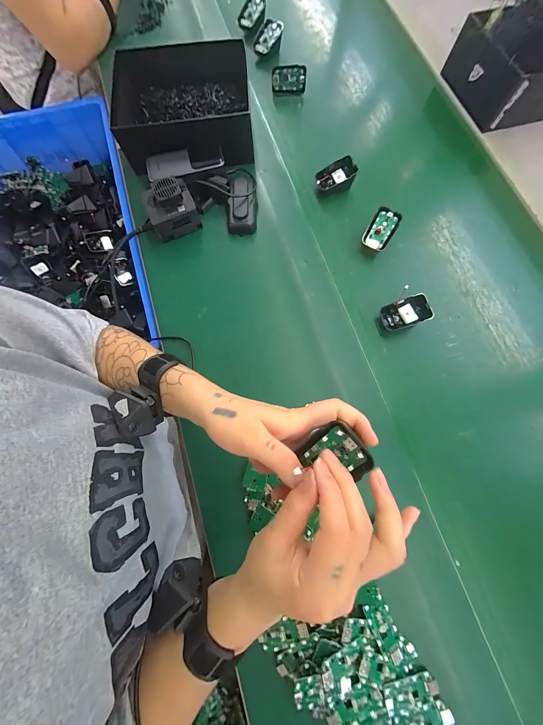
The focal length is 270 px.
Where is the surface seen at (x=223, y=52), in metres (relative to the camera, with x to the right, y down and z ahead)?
(-0.089, -0.568, 0.495)

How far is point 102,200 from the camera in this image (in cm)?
69.4

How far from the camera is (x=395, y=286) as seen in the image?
0.46m

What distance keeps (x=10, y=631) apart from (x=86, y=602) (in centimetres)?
4.0

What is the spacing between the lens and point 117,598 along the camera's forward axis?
0.641 feet

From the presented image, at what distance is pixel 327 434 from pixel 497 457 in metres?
0.36

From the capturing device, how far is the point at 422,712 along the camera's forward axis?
12.08 inches

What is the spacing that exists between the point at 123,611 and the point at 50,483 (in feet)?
0.36

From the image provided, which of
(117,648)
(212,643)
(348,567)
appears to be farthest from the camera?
(212,643)

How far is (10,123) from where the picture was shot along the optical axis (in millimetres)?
620

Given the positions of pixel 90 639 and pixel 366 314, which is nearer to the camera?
pixel 90 639

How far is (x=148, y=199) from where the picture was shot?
453mm

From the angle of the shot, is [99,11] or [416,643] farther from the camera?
[99,11]

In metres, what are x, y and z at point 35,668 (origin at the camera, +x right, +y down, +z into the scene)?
(-0.126, 0.163, 0.144)

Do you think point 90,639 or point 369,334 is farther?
point 369,334

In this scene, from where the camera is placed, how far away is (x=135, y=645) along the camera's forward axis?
20.5 centimetres

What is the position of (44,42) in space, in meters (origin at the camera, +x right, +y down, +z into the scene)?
(-0.478, -0.673, 0.568)

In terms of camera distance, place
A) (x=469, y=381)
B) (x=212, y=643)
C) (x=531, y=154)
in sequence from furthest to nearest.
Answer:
1. (x=531, y=154)
2. (x=469, y=381)
3. (x=212, y=643)

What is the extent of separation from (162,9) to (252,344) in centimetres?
86.1

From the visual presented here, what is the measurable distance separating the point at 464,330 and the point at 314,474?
40.6 centimetres

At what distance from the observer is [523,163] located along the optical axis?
549mm

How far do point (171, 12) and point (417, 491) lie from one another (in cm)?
113.8

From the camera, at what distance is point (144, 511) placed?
0.856 ft
